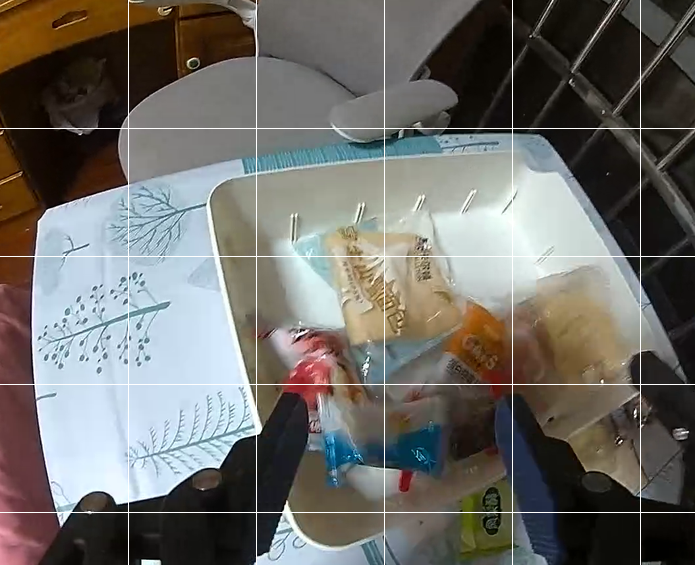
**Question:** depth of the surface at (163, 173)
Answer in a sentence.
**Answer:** Along the camera's viewing axis, the surface at (163, 173) is 24.5 inches out.

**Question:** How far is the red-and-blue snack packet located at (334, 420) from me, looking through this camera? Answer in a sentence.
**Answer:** Seen from the camera, the red-and-blue snack packet located at (334, 420) lies at a depth of 9.0 inches.

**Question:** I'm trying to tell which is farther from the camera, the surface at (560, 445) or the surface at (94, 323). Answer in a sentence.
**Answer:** Comparing the surface at (560, 445) with the surface at (94, 323), the object at greater depth is the surface at (94, 323).

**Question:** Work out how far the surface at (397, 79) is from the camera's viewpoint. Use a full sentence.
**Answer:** The distance between the camera and the surface at (397, 79) comes out to 24.2 inches.

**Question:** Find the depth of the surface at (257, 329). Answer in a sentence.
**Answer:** From the viewpoint of this photo, the surface at (257, 329) is 10.4 inches away.

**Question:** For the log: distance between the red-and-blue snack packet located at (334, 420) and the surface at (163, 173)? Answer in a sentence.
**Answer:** The segment joining the red-and-blue snack packet located at (334, 420) and the surface at (163, 173) has a length of 22.2 inches.

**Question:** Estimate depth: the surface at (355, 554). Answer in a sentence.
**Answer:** The estimated depth of the surface at (355, 554) from the camera is 9.7 inches.

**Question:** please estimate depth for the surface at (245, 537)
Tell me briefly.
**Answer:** The surface at (245, 537) is at a depth of 2.7 inches.

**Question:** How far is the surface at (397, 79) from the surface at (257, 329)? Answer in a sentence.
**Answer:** The estimated distance from the surface at (257, 329) to the surface at (397, 79) is 20.8 inches.

